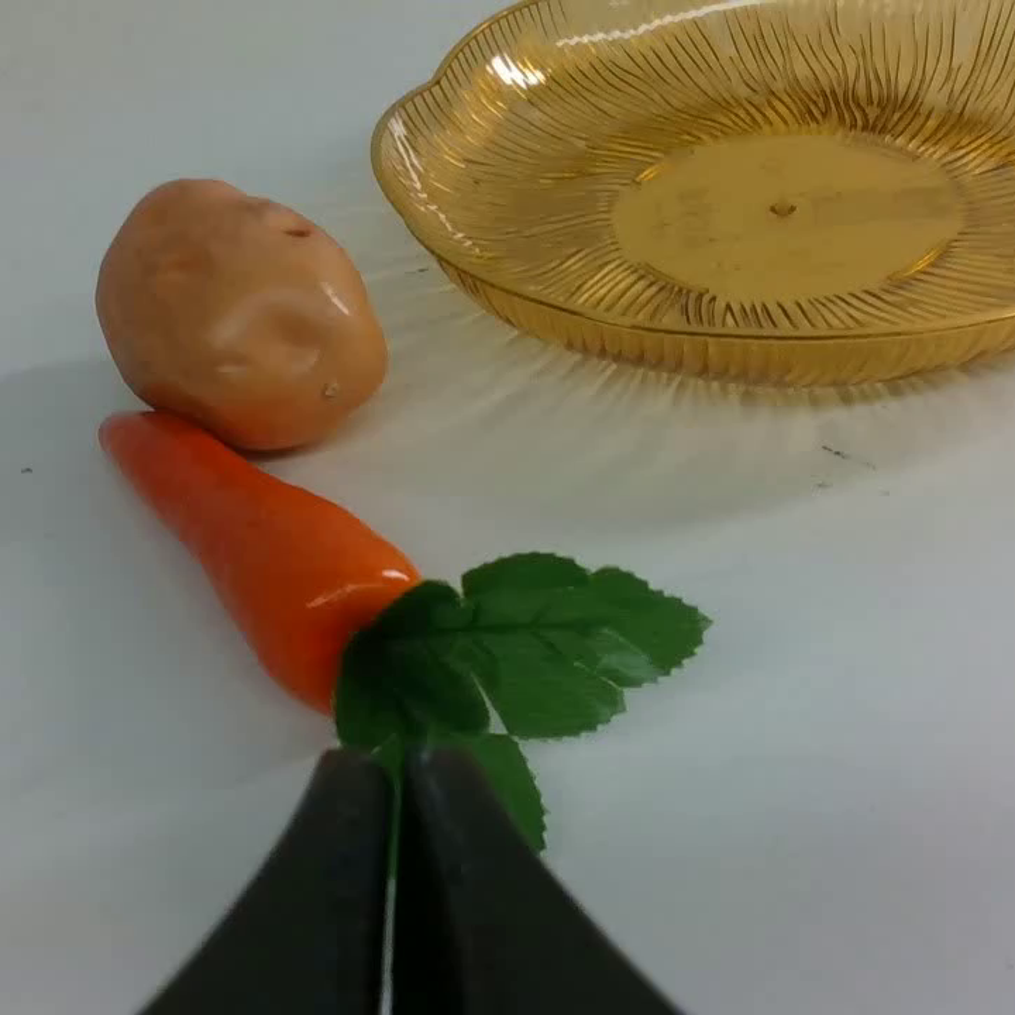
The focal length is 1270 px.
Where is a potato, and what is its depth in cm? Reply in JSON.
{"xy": [241, 312], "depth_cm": 32.5}
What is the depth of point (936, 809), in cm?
24.5
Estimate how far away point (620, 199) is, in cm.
42.5
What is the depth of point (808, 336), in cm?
30.6
